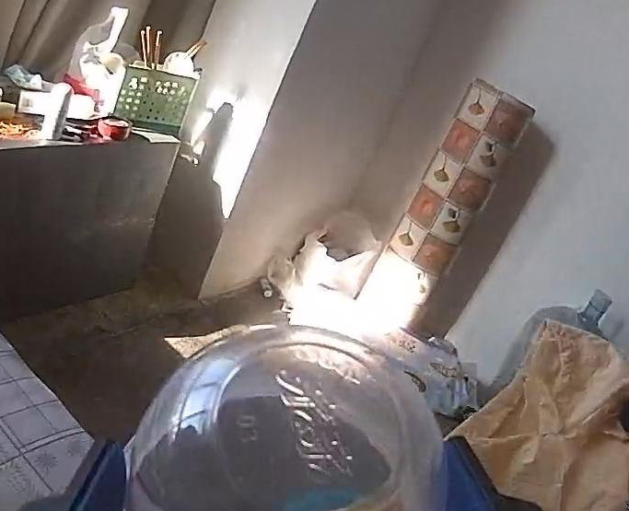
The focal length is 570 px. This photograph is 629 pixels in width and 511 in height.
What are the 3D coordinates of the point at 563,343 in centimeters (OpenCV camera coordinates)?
(13.6, 4.5, 28.4)

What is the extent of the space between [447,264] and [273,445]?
1.457 metres

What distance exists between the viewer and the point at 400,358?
56.51 inches

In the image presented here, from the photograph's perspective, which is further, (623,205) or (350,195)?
(350,195)

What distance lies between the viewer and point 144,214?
4.114ft

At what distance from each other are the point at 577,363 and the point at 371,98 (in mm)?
1403

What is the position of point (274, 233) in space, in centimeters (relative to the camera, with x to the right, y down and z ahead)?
(-11.0, -6.2, 157.5)

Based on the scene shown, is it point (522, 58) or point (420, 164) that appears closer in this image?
point (522, 58)

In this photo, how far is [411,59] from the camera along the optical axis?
162.7cm

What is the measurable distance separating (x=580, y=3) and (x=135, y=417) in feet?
5.095

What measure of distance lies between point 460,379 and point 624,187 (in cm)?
70.9

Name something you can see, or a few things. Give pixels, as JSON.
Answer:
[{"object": "clear plastic dome lid", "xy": [282, 510]}]

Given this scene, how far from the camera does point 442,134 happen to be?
1.670 m

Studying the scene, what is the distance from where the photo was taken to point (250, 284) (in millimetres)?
1632

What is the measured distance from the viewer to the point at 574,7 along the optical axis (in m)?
1.383

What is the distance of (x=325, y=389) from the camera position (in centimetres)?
12.0

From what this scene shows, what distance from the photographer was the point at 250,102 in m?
1.277
